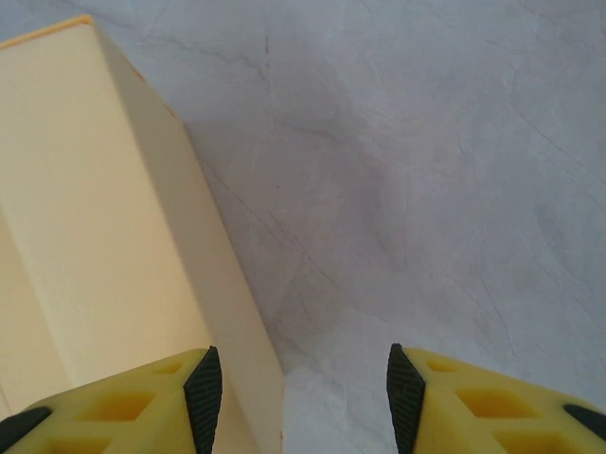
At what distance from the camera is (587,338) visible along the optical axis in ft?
0.689

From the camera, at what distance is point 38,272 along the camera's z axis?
0.098 meters

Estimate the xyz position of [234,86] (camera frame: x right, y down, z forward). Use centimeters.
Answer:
(-3.6, -7.8, 20.5)

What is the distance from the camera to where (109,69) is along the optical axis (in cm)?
10.3

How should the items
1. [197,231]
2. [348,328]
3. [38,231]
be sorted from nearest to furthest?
[38,231] < [197,231] < [348,328]

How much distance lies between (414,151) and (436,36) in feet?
0.221

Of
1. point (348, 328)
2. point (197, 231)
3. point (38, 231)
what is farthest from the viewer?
point (348, 328)

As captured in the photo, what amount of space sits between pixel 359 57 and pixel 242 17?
6.9 cm

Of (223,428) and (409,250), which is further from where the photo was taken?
(409,250)

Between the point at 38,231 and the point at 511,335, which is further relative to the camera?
the point at 511,335

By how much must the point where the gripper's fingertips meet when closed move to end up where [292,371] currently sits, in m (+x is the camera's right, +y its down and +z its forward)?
(-0.005, 0.044, 0.111)

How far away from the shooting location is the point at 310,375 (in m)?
0.205

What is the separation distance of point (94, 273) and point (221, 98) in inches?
5.33

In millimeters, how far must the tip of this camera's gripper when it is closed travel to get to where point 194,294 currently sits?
36

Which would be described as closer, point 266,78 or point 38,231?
point 38,231

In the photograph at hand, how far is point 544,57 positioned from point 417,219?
120mm

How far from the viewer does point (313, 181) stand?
0.676 feet

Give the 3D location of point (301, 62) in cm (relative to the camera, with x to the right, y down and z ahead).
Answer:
(0.2, -9.2, 20.7)

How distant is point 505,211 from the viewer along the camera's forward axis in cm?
20.9

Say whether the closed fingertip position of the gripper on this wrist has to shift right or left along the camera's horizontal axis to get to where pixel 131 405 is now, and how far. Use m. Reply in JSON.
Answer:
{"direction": "left", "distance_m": 0.034}

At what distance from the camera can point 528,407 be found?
0.062 meters

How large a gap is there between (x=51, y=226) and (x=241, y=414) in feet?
0.241

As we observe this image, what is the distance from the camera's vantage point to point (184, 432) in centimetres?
6.8

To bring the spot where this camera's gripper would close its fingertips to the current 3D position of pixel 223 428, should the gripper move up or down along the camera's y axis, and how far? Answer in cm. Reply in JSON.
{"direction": "down", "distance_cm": 2.1}

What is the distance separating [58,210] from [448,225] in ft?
0.605

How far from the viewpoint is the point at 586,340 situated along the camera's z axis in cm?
21.0

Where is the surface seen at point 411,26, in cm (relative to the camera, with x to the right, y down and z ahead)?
(6.4, -11.4, 20.9)
